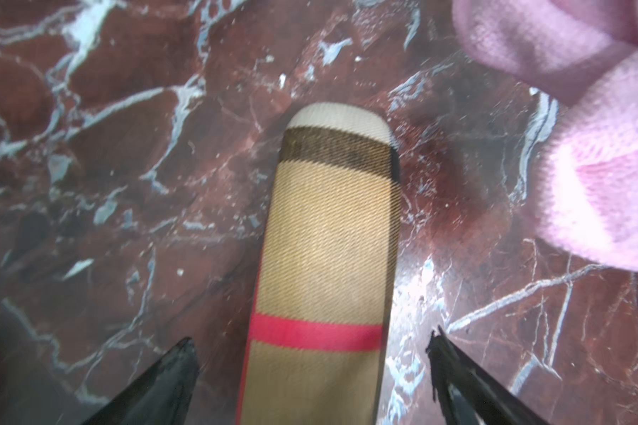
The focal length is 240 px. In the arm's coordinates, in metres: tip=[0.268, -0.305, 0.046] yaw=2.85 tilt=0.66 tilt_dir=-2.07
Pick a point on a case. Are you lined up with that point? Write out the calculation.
Case: pixel (325, 239)
Spot straight below the gripper: (313, 345)
Gap right in the image ≈ 0.005 m
Gap up in the image ≈ 0.039 m
Image right, in the arm's axes = (cos(yaw), sin(yaw)) = (cos(2.85), sin(2.85)) = (-0.958, 0.287)
Image up, in the arm's axes = (-sin(yaw), cos(yaw)) = (-0.287, -0.958)
Move = gap right × image right + gap up × image up = 0.005 × (-0.958, 0.287) + 0.039 × (-0.287, -0.958) = (-0.016, -0.036) m
Target = tip + move = (0.268, -0.305) + (-0.016, -0.036) = (0.252, -0.341) m
Distance to move = √((-0.016)² + (-0.036)²) = 0.039 m
Lined up (within 0.02 m)? 0.039 ≥ 0.02, so no
